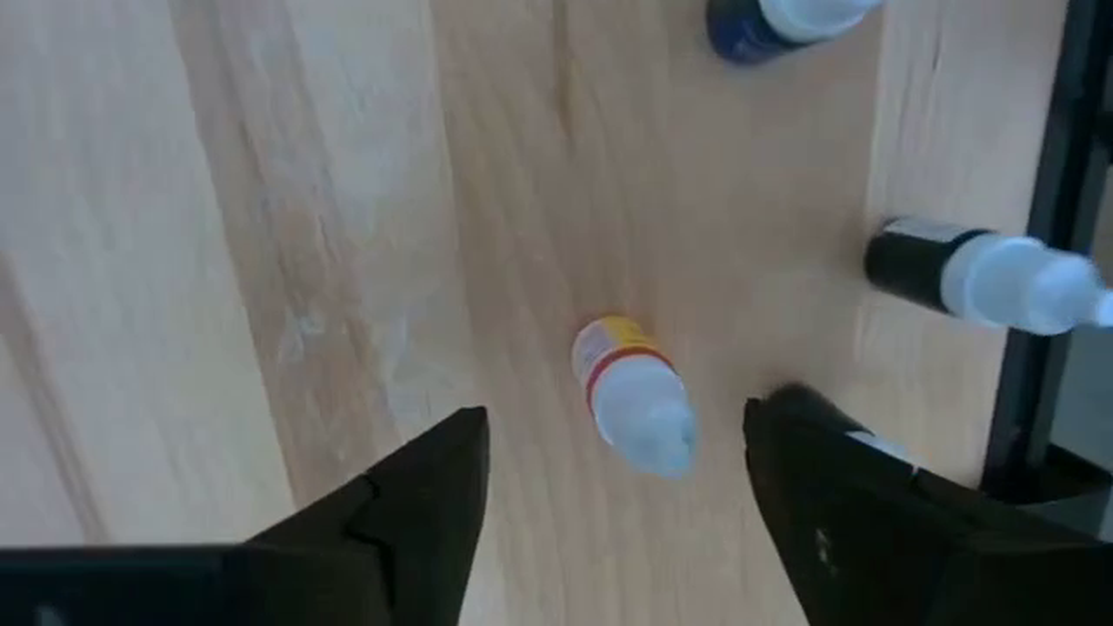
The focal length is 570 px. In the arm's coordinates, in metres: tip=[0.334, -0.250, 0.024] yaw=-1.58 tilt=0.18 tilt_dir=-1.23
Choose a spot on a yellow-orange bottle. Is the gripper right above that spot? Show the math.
Yellow-orange bottle: at (630, 399)
Going straight down, the gripper lands at: (612, 417)
Offset right in the picture ≈ -0.001 m
Offset up in the picture ≈ 0.010 m
Picture right, in the arm's axes = (cos(yaw), sin(yaw)) = (cos(-1.58), sin(-1.58)) = (-0.009, -1.000)
Picture up, in the arm's axes = (-sin(yaw), cos(yaw)) = (1.000, -0.009)
Move = offset right * picture right + offset up * picture up = -0.001 * (-0.009, -1.000) + 0.010 * (1.000, -0.009) = (0.010, 0.001) m
New position = tip + move = (0.334, -0.250) + (0.010, 0.001) = (0.344, -0.249) m
Length of the move = sqrt(0.010^2 + 0.001^2) = 0.010 m
Lined up (within 0.02 m)? 0.010 < 0.02, so yes
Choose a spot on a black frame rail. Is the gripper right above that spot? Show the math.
Black frame rail: at (1044, 207)
Going straight down, the gripper lands at: (612, 417)
Offset right in the picture ≈ 0.114 m
Offset up in the picture ≈ 0.037 m
Picture right, in the arm's axes = (cos(yaw), sin(yaw)) = (cos(-1.58), sin(-1.58)) = (-0.009, -1.000)
Picture up, in the arm's axes = (-sin(yaw), cos(yaw)) = (1.000, -0.009)
Move = offset right * picture right + offset up * picture up = 0.114 * (-0.009, -1.000) + 0.037 * (1.000, -0.009) = (0.036, -0.114) m
New position = tip + move = (0.334, -0.250) + (0.036, -0.114) = (0.370, -0.364) m
Length of the move = sqrt(0.036^2 + (-0.114)^2) = 0.120 m
Lined up (within 0.02 m)? 0.120 >= 0.02, so no
